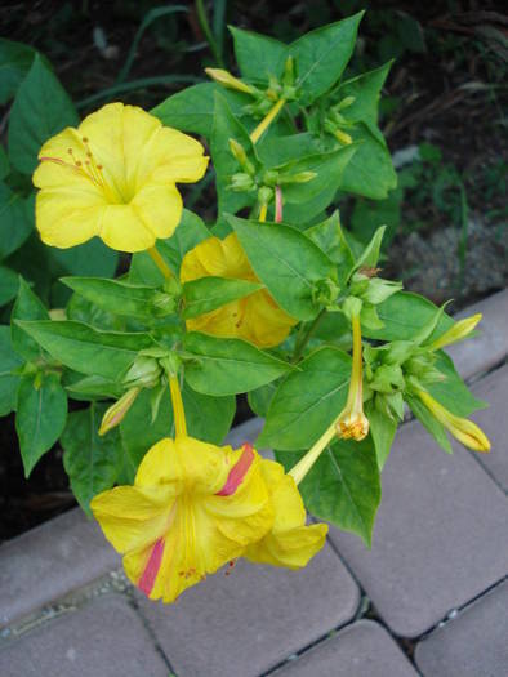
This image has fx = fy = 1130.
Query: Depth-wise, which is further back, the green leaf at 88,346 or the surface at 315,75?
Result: Farther: the surface at 315,75
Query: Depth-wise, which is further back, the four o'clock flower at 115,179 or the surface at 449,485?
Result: Farther: the surface at 449,485
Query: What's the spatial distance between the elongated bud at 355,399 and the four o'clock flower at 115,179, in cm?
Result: 7.5 centimetres or so.
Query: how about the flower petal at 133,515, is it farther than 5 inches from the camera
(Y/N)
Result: Y
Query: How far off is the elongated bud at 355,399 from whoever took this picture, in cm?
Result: 23.8 centimetres, roughly.
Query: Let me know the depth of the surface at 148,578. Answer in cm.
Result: Somewhere near 23.2 centimetres.
